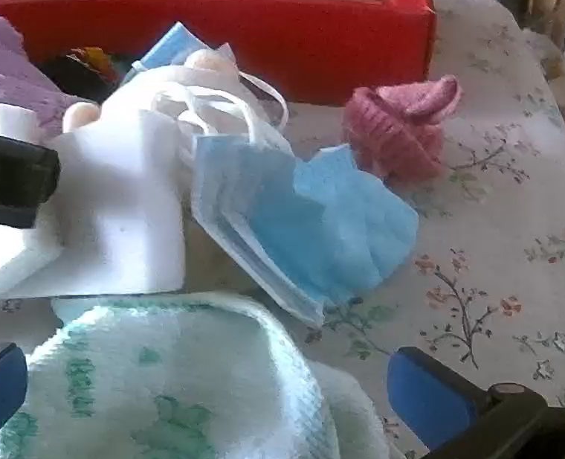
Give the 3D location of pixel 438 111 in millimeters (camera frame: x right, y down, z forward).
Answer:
(77, -56, 260)

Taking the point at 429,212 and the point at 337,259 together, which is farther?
the point at 429,212

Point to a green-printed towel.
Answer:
[166, 419]

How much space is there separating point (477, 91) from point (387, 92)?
0.115 m

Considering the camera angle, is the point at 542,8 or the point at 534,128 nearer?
the point at 534,128

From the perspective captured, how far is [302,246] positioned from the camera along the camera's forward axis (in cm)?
19.9

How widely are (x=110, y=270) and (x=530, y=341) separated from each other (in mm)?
175

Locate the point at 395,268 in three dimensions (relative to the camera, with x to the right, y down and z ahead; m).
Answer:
(0.047, 0.016, 0.228)

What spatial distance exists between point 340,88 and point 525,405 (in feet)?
0.877

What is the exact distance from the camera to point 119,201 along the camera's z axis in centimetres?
17.2

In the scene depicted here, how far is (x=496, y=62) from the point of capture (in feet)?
1.242

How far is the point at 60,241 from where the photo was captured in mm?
172

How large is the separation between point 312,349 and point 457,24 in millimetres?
323

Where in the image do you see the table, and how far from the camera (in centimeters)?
[538,226], 26.6 centimeters

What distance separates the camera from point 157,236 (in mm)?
171

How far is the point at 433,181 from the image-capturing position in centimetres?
28.7

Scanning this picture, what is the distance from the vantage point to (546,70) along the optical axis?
2.178 feet

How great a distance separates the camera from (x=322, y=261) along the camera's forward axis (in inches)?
8.12

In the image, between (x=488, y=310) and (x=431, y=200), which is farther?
(x=431, y=200)
